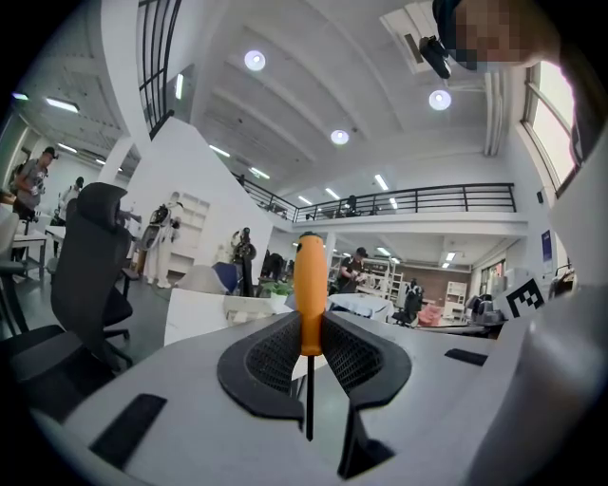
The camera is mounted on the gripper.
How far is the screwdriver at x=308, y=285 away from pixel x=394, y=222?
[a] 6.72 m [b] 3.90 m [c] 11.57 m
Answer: [b]
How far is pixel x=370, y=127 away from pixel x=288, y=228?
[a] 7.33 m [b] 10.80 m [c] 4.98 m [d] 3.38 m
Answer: [c]
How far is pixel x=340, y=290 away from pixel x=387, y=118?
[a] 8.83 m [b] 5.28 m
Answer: [b]
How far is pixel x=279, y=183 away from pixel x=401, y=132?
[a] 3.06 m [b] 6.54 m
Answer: [b]
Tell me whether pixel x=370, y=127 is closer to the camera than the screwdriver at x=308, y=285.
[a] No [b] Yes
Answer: [a]
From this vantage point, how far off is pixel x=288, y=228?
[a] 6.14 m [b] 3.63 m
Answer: [a]
